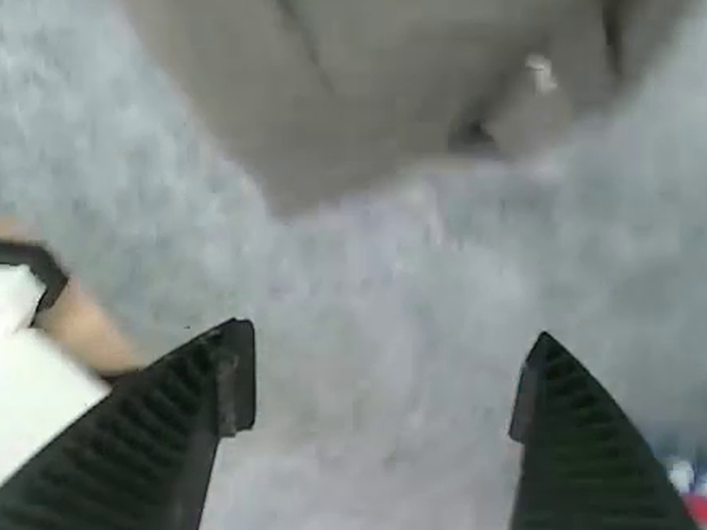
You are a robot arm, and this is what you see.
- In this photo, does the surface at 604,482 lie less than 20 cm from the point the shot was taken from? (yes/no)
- Yes.
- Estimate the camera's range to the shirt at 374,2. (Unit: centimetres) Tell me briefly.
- Somewhere near 15.3 cm.
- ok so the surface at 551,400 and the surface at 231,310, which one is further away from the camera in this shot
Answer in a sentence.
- I think the surface at 231,310.
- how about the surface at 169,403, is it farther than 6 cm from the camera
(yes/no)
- Yes.
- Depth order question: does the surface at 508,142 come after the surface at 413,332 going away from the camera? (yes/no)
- No.
